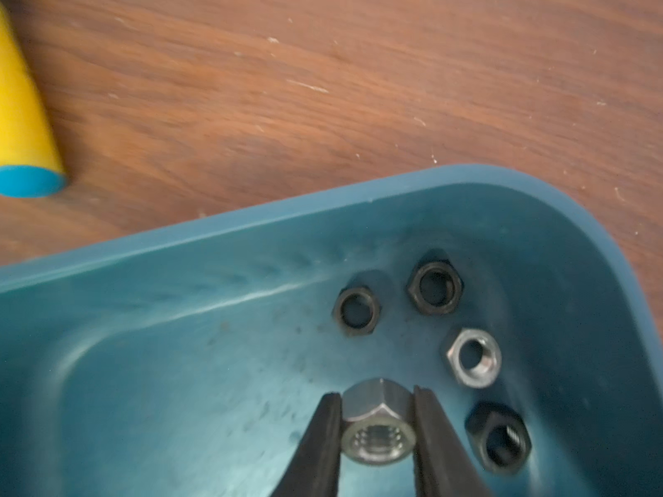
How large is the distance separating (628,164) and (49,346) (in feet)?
0.98

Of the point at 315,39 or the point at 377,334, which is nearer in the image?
the point at 377,334

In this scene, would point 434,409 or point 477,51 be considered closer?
point 434,409

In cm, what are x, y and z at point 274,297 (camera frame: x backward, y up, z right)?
(-14.2, -2.3, -2.7)

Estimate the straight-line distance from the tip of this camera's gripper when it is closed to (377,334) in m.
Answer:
0.04

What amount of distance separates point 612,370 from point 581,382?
0.02 meters

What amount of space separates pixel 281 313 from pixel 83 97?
6.27 inches

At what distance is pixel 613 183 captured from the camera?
13.7 cm

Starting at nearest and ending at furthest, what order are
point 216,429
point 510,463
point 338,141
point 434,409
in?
point 434,409, point 510,463, point 216,429, point 338,141

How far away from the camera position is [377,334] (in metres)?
0.14

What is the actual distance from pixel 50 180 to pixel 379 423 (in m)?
0.18

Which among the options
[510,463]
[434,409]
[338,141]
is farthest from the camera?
[338,141]

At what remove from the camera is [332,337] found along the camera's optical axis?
0.448 ft

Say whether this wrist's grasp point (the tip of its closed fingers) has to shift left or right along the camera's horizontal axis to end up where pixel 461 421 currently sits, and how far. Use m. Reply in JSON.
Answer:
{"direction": "right", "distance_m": 0.044}

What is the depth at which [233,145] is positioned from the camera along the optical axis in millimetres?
162

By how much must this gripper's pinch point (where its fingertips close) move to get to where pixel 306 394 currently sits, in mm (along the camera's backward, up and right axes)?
(-42, -13, -29)

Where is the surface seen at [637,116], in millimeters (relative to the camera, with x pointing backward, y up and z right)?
(-142, 73, 181)

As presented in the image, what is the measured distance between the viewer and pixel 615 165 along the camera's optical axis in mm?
138

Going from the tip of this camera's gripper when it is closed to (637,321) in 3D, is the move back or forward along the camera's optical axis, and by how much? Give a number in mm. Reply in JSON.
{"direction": "back", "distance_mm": 20}

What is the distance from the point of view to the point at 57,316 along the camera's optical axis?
121 mm

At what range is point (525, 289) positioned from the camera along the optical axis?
11.3 cm

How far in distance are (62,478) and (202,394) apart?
0.199 ft

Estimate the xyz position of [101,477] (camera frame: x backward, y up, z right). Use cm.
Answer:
(-13.7, -9.4, -10.0)

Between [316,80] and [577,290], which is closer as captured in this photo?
[577,290]

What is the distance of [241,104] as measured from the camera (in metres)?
0.17

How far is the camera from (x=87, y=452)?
0.14 metres

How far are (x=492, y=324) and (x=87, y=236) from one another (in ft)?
0.69
